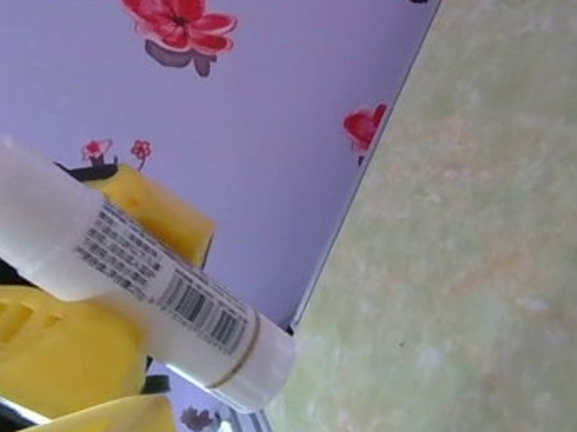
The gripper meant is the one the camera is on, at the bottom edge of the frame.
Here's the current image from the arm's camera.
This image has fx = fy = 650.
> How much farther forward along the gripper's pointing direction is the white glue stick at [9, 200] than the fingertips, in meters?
0.052 meters
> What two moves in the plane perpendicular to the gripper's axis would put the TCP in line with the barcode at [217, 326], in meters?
Left by 0.041 meters, then down by 0.034 meters
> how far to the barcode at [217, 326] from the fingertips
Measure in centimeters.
8.2 centimeters
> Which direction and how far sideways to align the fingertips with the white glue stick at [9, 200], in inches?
Left by 3.1 inches
